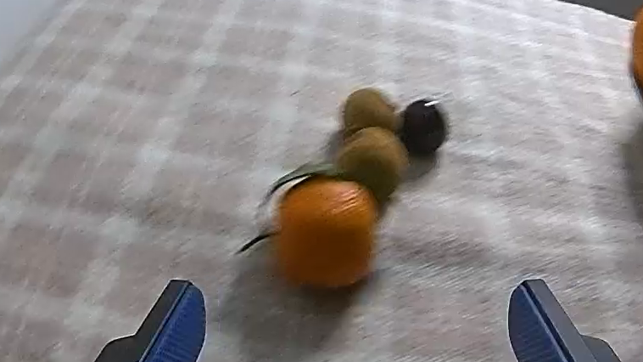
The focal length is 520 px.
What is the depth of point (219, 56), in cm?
26.5
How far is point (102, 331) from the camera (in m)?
0.146
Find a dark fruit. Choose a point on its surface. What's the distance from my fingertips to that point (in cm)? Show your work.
Where the fingertips would meet: at (356, 286), depth: about 13.1 cm
Dark fruit: at (421, 120), depth: about 23.1 cm
Forward = object depth - fingertip depth = 23.1 - 13.1 = 10.0 cm
Right of the fingertips: about 2.9 cm
Down from the fingertips: about -4.8 cm
Straight-line distance = sqrt(forward^2 + right^2 + down^2) = sqrt(10.0^2 + 2.9^2 + (-4.8)^2) = 11.5 cm
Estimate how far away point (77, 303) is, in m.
0.151
